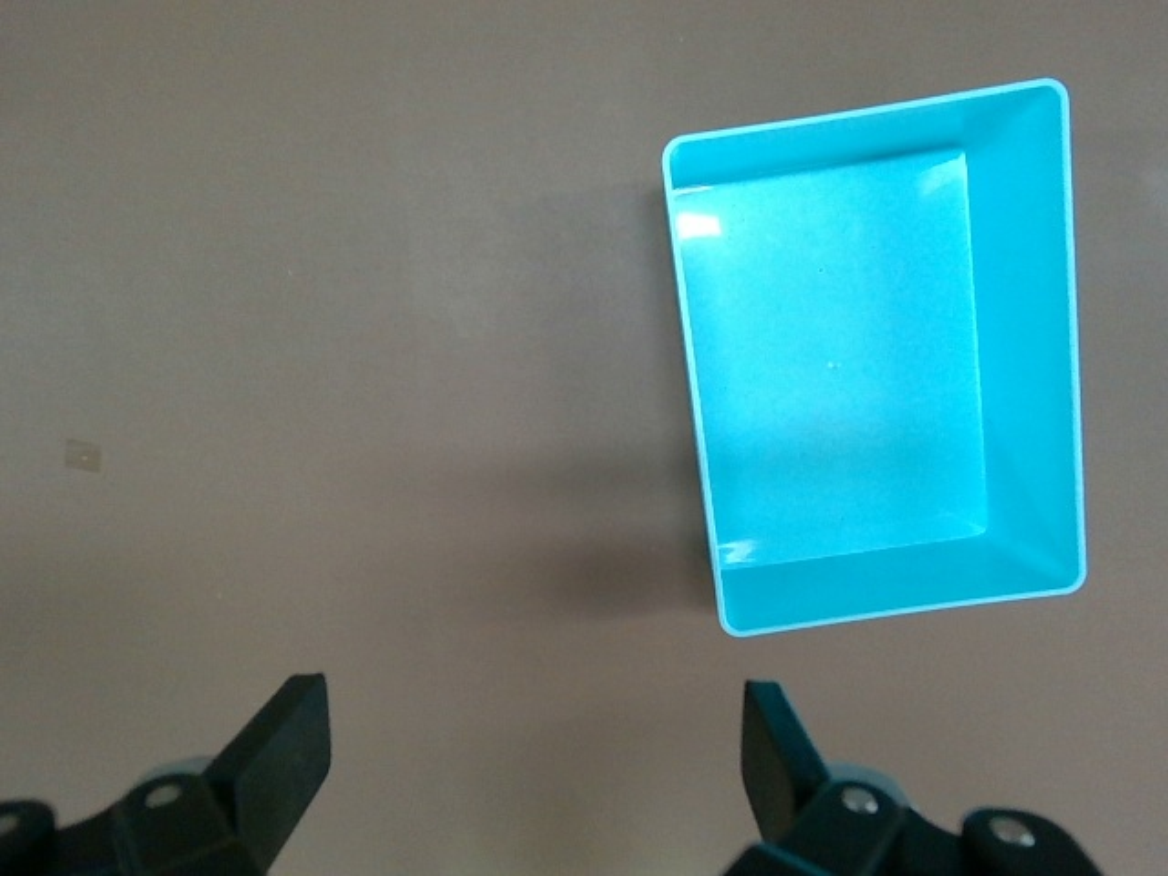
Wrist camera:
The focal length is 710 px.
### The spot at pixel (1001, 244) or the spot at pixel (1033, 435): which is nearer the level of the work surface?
The spot at pixel (1001, 244)

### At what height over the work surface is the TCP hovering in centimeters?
About 39.2 cm

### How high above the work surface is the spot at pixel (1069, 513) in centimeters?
About 9.0 cm

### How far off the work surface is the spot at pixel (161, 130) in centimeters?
About 0.0 cm

